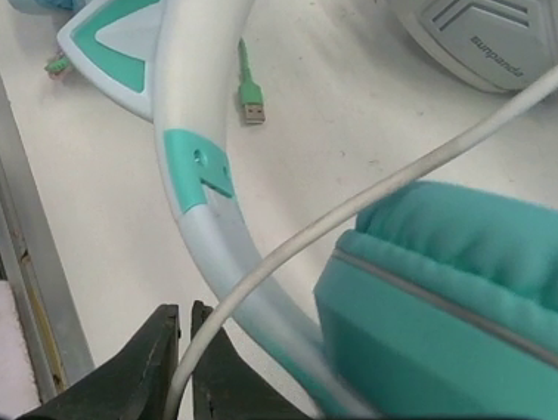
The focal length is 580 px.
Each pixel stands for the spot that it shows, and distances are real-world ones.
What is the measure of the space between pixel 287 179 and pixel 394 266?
271 millimetres

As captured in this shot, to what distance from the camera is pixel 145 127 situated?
390 mm

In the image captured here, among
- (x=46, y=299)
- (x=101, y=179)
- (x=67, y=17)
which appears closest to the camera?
(x=46, y=299)

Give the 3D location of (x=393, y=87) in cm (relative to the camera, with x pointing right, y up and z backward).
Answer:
(7.2, 7.7, -38.8)

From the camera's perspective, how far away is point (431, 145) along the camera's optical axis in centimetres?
36.8

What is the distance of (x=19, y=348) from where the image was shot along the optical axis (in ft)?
1.076

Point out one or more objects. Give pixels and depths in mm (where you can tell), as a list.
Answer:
- teal cup (504, 321): 80 mm
- thin cable (400, 178)

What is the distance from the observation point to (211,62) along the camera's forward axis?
0.155 metres

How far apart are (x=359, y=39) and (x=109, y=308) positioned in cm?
24.2

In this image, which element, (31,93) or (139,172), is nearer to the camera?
(139,172)

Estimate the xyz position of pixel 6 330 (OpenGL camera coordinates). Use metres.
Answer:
(-0.167, -0.073, -0.334)

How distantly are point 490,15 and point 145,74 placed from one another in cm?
22.1

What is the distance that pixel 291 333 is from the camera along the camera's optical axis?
0.396 feet

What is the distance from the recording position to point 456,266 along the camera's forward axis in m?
0.088

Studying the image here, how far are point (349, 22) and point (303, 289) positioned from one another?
192mm

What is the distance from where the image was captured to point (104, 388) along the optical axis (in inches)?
3.42

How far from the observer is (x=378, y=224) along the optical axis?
10.5cm

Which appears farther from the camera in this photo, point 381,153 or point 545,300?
point 381,153
